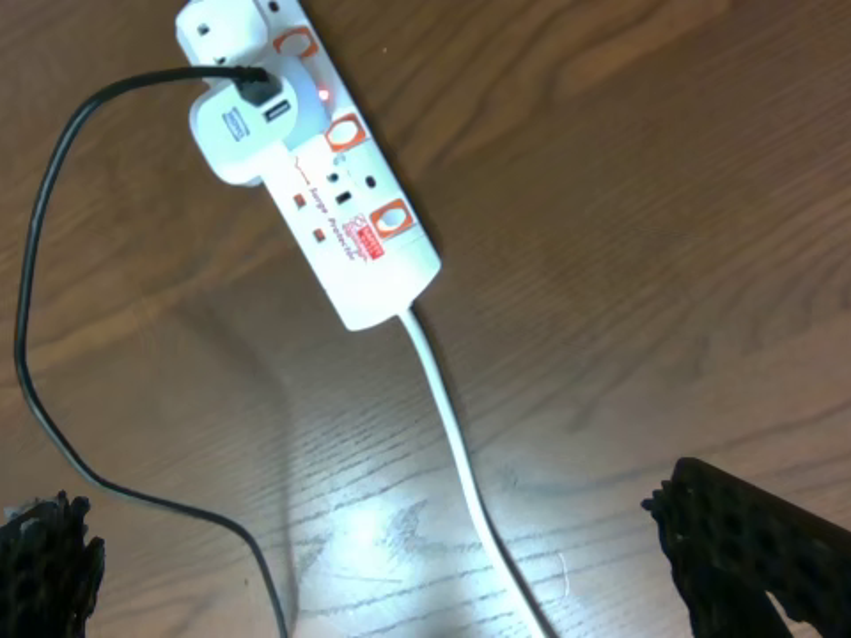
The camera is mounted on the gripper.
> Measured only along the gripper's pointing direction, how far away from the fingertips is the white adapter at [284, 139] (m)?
About 0.225 m along the axis.
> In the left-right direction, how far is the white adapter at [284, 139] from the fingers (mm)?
36 mm to the left to line up with the white adapter at [284, 139].
